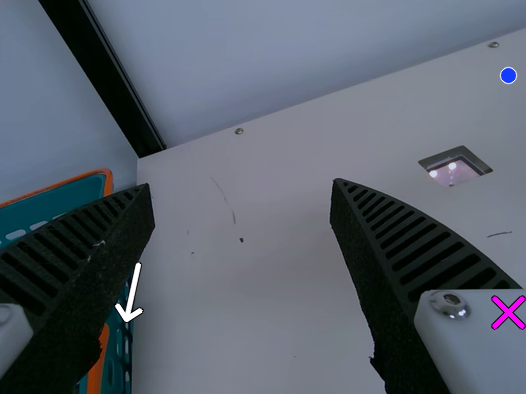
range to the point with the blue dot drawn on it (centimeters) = 47
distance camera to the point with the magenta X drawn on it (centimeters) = 7
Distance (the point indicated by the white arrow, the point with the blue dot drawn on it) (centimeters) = 60
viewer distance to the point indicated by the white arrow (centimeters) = 32
